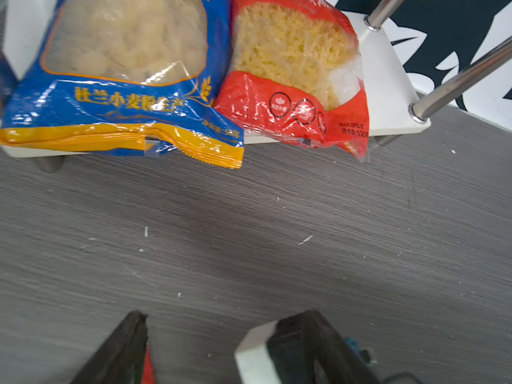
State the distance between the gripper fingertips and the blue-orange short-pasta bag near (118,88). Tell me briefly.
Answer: I estimate 16.5 cm.
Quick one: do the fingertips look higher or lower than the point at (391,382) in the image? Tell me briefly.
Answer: The fingertips are higher in the image.
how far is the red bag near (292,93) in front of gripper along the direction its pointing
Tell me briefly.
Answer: 19.2 cm or so.
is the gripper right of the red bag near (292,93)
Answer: nope
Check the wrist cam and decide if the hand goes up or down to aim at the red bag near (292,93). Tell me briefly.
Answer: Go up.
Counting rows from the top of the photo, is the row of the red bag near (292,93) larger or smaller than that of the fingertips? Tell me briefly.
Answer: The row number is smaller for the red bag near (292,93).
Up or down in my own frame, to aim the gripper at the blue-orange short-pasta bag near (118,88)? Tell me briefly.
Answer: You'd move up.
